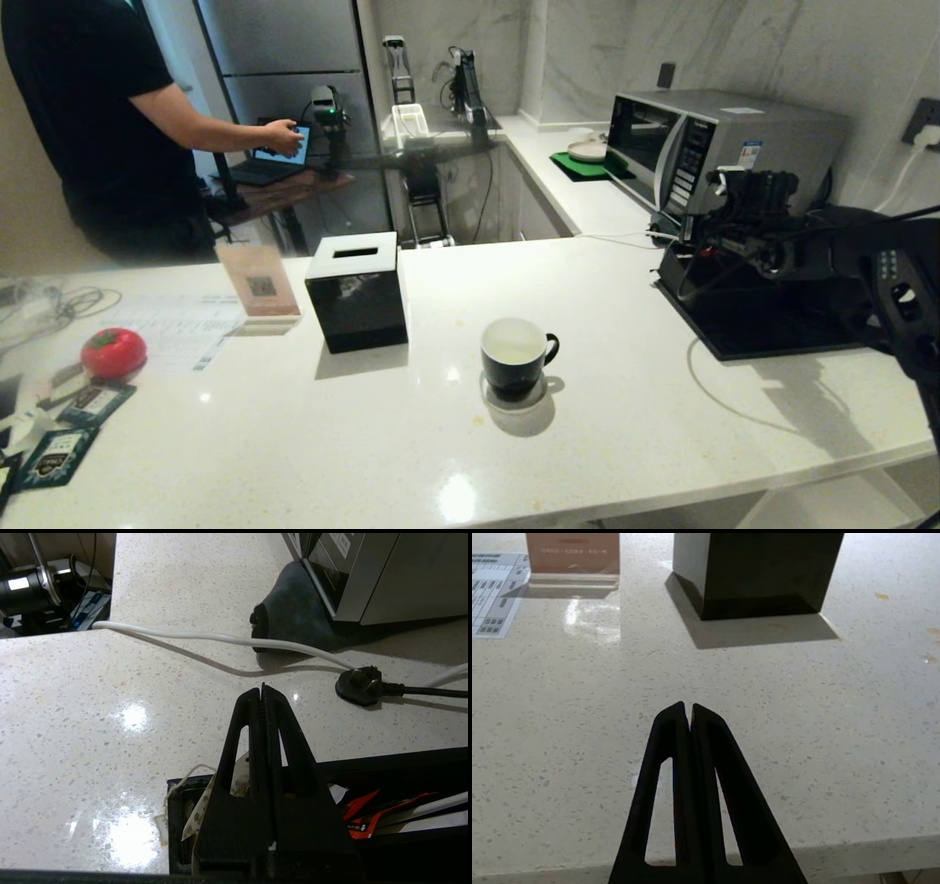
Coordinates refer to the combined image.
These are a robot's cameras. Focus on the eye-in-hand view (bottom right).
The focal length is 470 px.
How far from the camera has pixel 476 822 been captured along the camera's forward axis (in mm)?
267

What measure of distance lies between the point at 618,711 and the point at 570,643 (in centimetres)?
11.4

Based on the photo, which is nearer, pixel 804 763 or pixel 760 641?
pixel 804 763

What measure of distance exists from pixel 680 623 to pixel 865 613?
0.678 feet

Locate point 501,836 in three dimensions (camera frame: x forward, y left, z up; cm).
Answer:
(26.1, 12.1, -7.5)

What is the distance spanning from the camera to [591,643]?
0.44m

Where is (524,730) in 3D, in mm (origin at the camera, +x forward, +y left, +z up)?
(335, 135, -16)

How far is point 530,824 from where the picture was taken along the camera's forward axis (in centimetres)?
27.0

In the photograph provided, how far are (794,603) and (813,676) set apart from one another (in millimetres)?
115

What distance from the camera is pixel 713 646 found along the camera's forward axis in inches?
18.10

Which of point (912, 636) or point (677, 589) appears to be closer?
point (912, 636)

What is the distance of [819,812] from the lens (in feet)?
1.00

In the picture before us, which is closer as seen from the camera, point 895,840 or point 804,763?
point 895,840

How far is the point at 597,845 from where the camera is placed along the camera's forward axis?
26.4cm

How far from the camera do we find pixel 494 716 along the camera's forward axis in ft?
1.13

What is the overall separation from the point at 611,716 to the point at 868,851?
0.663 feet

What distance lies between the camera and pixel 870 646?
48.6 centimetres

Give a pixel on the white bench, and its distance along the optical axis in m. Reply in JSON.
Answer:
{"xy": [560, 717], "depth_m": 0.352}
